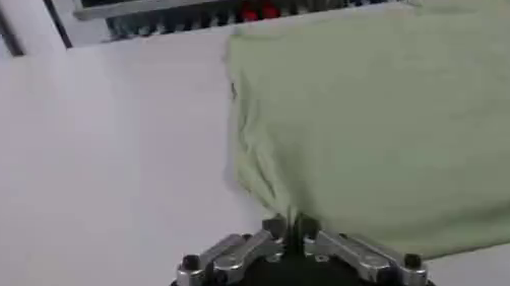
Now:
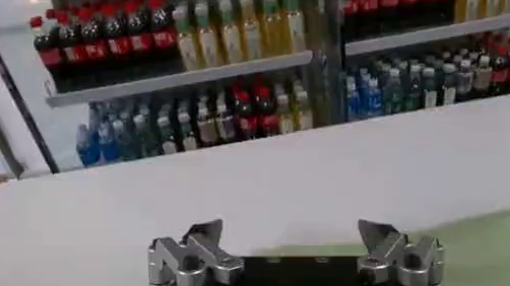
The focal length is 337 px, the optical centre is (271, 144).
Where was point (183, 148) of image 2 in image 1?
hidden
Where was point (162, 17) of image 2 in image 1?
out of view
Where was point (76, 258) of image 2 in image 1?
[146, 76]
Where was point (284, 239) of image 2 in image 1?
[287, 63]
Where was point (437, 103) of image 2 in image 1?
hidden
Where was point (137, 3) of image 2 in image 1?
out of view
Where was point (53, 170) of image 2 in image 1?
hidden
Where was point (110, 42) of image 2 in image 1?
out of view
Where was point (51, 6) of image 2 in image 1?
out of view
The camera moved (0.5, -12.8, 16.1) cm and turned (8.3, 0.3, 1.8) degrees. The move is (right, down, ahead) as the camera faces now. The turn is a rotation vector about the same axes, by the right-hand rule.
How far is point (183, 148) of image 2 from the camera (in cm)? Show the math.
Same point in image 1: hidden, so can't triangulate
Depth by eye ~ 123.6 cm
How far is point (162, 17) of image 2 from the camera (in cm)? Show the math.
Same point in image 1: out of view, so can't triangulate
Depth by eye ~ 104.5 cm
